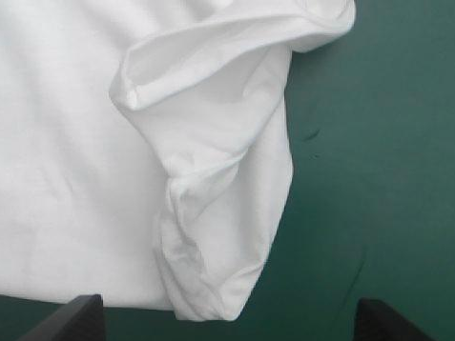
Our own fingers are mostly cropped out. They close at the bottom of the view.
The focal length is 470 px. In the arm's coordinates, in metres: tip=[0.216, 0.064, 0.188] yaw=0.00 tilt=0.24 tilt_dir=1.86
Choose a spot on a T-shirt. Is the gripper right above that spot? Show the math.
T-shirt: pixel (105, 156)
Spot straight below the gripper: (241, 243)
Offset right in the image ≈ -0.067 m
Offset up in the image ≈ 0.040 m
Image right, in the arm's axes = (cos(yaw), sin(yaw)) = (cos(0.00), sin(0.00)) = (1.000, 0.000)
Image up, in the arm's axes = (-sin(yaw), cos(yaw)) = (0.000, 1.000)
Move = offset right × image right + offset up × image up = -0.067 × (1.000, 0.000) + 0.040 × (0.000, 1.000) = (-0.067, 0.040) m
New position = tip + move = (0.216, 0.064) + (-0.067, 0.040) = (0.149, 0.104) m
Distance to move = √((-0.067)² + 0.040²) = 0.078 m
Lined up (within 0.02 m)? 0.078 ≥ 0.02, so no
